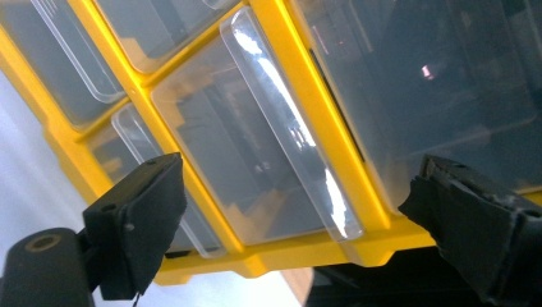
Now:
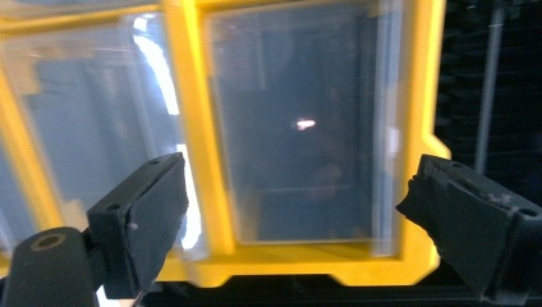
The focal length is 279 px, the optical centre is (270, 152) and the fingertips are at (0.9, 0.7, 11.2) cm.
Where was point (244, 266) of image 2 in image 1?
[406, 239]
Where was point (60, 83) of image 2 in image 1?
[199, 117]
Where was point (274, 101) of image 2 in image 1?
[386, 59]
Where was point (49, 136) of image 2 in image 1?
[202, 161]
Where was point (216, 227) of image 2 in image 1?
[363, 202]
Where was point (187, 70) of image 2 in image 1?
[287, 52]
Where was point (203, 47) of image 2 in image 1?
[297, 23]
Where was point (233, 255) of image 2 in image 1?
[389, 228]
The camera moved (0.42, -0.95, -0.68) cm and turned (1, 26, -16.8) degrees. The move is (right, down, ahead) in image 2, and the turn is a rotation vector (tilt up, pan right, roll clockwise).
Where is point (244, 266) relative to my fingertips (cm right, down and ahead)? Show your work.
In image 1: (406, 239)
Lens distortion: small
Without the rotation = (406, 239) rotated by (-1, -26, 16.8) degrees = (244, 252)
Shift in y = 252 - 266 = -14 px
Pixels from centre = 252 - 152 = 100 px
Depth = (focal length * move down - pixels from centre * move ahead) / shift = (279 * (-0.95) - 100 * (-0.68)) / (-14) = (-265.05 - (-68)) / (-14) = -197.05 / (-14) = 14.1 cm
Right of the camera = (x - centre x) * depth / focal length = (244 - 270) * 14.1 / 279 = -1.3 cm
Down from the camera = (y - centre y) * depth / focal length = (266 - 152) * 14.1 / 279 = 5.8 cm
From the fingertips = (right, down, depth) - fingertips = (-1.3, 5.8, 14.1) - (0.9, 0.7, 11.2) = (-2.2, 5.1, 2.9) cm
Would closing now pinch that exact spot? no
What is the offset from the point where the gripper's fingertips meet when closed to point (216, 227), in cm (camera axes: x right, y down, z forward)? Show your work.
In image 1: (363, 202)
Lens distortion: small
Without the rotation = (363, 202) rotated by (-1, -26, 16.8) degrees = (216, 211)
Shift in y = 211 - 227 = -16 px
Pixels from centre = 211 - 152 = 59 px
Depth = (focal length * move down - pixels from centre * move ahead) / shift = (279 * (-0.95) - 59 * (-0.68)) / (-16) = (-265.05 - (-40.12)) / (-16) = -224.93 / (-16) = 14.1 cm
Right of the camera = (x - centre x) * depth / focal length = (216 - 270) * 14.1 / 279 = -2.7 cm
Down from the camera = (y - centre y) * depth / focal length = (227 - 152) * 14.1 / 279 = 3.8 cm
From the fingertips = (right, down, depth) - fingertips = (-2.7, 3.8, 14.1) - (0.9, 0.7, 11.2) = (-3.6, 3.1, 2.9) cm
Would closing now pinch that exact spot? no
